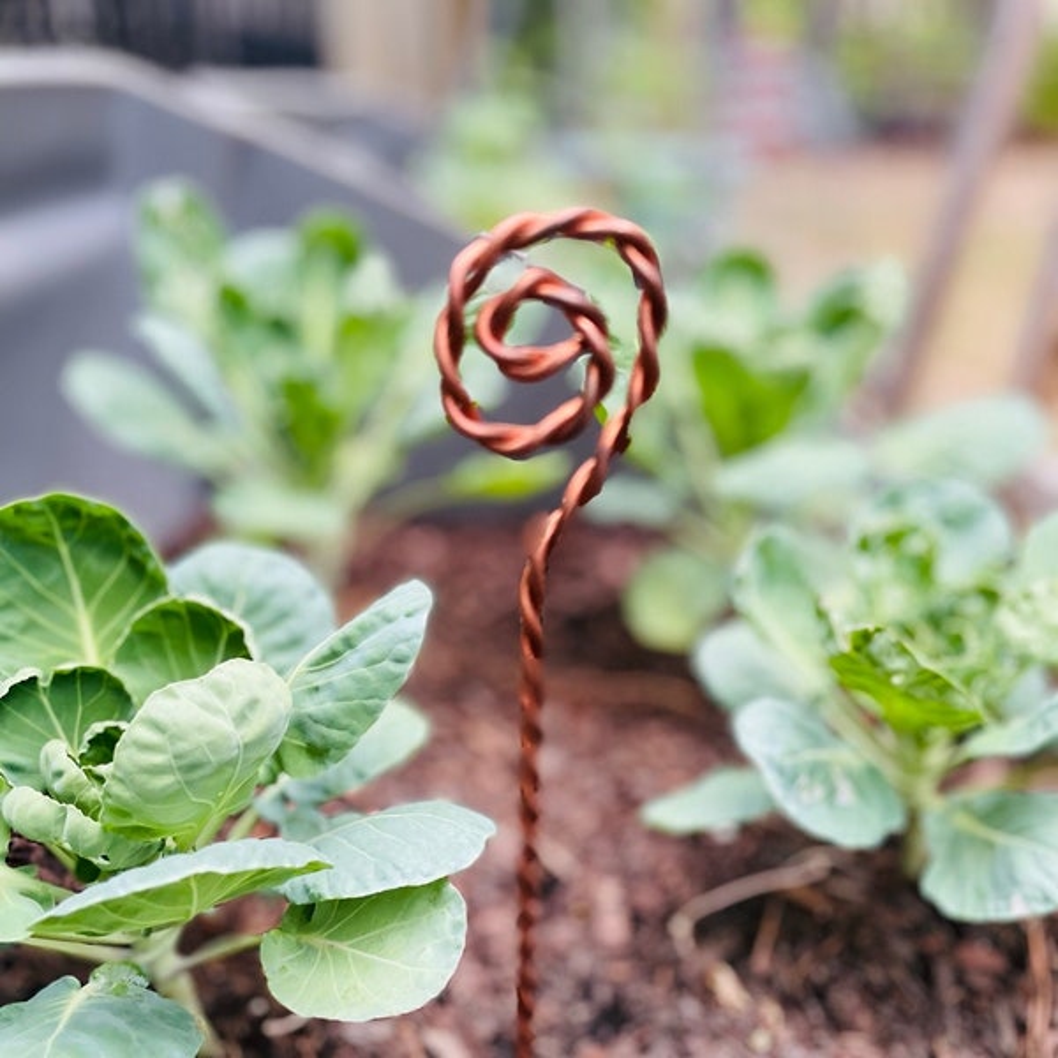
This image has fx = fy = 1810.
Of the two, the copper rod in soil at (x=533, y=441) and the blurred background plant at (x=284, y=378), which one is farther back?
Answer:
the blurred background plant
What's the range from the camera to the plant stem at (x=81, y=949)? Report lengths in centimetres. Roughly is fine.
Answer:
61 centimetres
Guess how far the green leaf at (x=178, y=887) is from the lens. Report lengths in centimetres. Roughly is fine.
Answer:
55 centimetres
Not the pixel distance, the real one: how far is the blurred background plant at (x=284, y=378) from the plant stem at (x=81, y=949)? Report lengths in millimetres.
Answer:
388 millimetres
